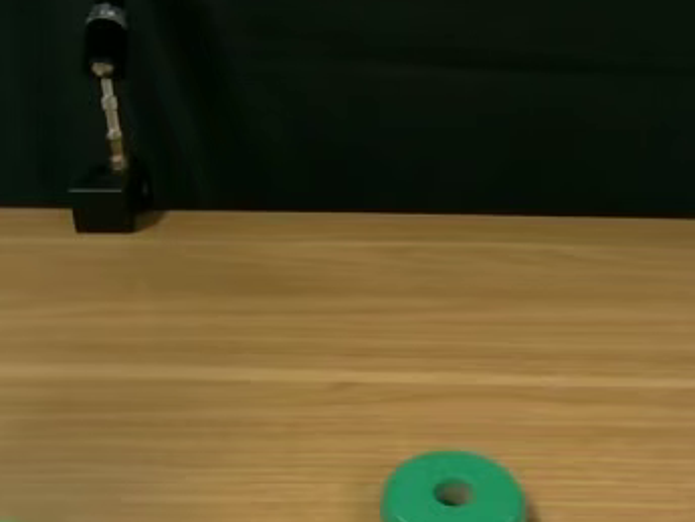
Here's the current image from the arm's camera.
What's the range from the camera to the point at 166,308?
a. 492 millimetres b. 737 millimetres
a.
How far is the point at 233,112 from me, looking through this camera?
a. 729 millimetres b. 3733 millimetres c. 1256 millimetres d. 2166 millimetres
a.
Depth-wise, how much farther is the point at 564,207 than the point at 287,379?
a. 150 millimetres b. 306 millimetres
b.
